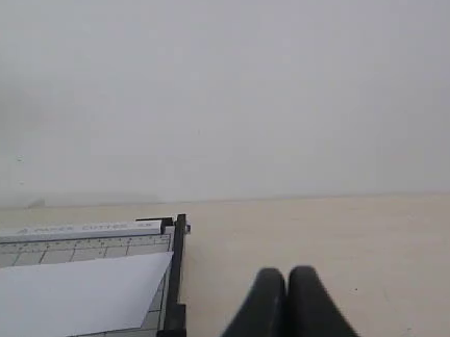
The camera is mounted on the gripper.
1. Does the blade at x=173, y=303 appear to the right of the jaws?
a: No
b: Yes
a
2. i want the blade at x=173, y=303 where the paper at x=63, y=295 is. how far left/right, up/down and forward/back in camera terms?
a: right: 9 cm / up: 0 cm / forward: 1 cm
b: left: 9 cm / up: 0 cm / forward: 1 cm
b
